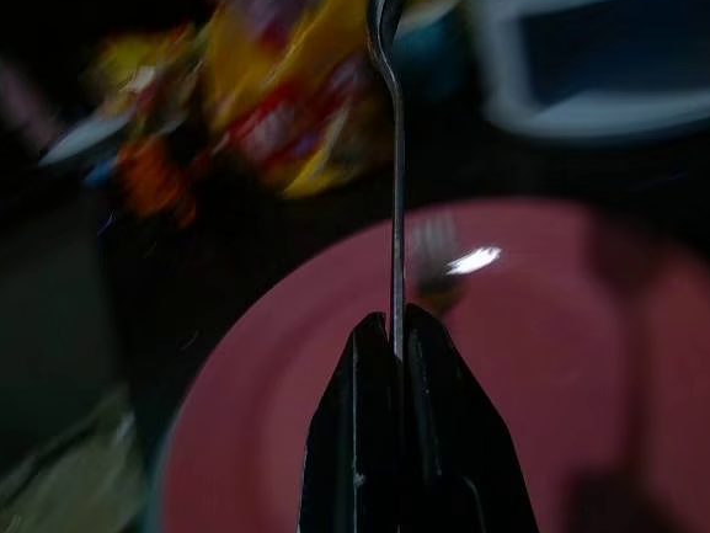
In this image, pixel (83, 521) is behind pixel (577, 486) by roughly 0.737 m.
Seen from the camera, pixel (678, 388) lies at a depth of 0.161 m.
In terms of distance to the camera, between pixel (522, 38) and pixel (614, 371) the larger belongs to pixel (522, 38).
Pixel (534, 376) sits 0.188 m from the camera.
